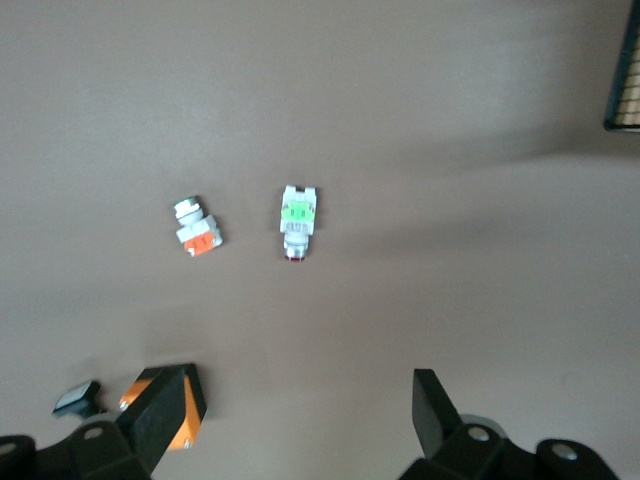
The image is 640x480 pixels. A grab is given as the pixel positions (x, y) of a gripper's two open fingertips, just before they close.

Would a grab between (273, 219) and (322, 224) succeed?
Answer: Yes

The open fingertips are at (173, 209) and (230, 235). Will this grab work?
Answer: Yes

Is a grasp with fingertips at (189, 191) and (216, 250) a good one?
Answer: Yes

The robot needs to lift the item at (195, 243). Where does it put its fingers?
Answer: [[174, 233], [224, 217]]

